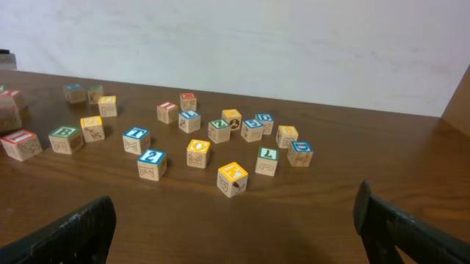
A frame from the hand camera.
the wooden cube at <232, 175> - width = 46mm
